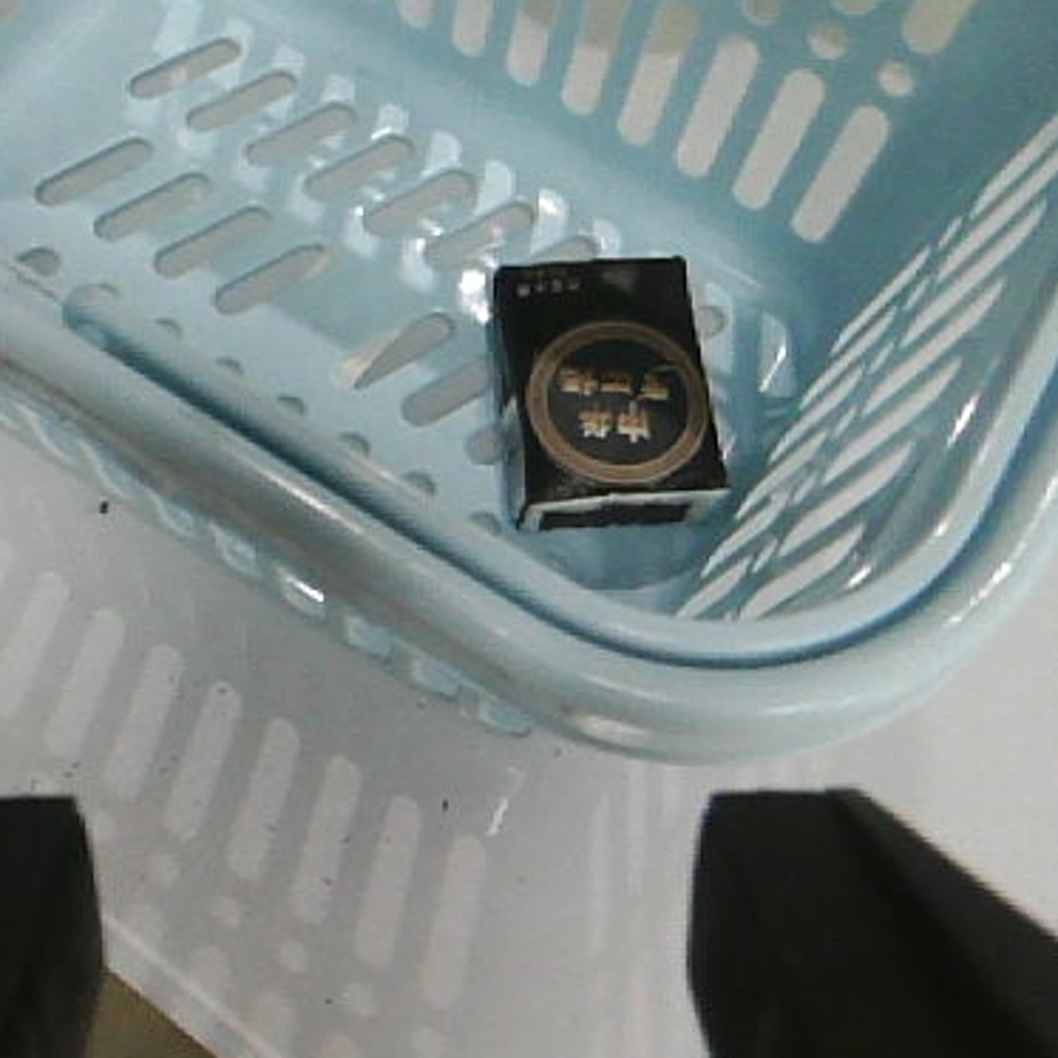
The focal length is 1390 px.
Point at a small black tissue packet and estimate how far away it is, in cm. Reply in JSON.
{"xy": [602, 372], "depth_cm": 38.3}
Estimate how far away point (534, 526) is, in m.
0.38
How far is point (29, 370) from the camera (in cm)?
21.0
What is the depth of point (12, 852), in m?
0.10
